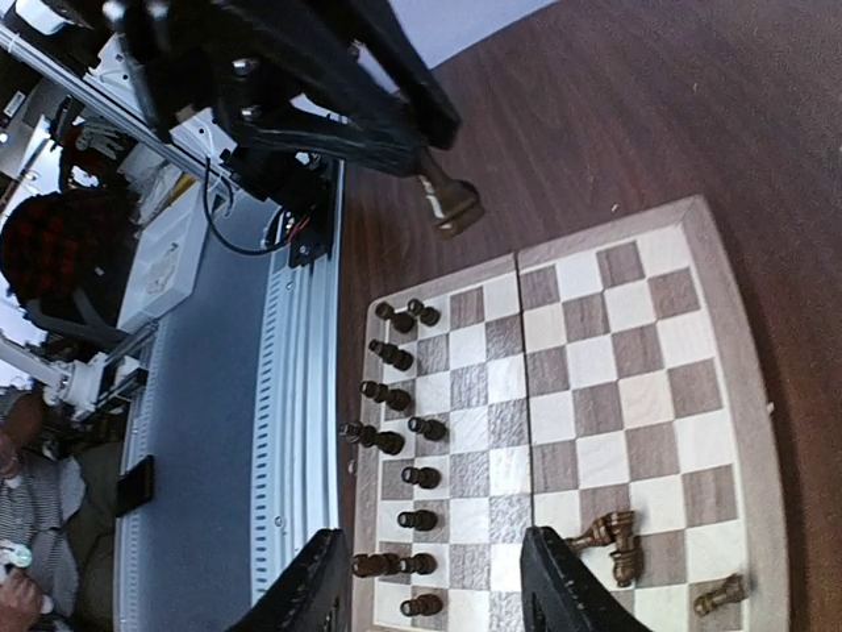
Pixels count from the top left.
To grasp the board at (588, 375), the jaws have to slide right.
From the lens, the board at (588, 375) is about 25.9 cm away.
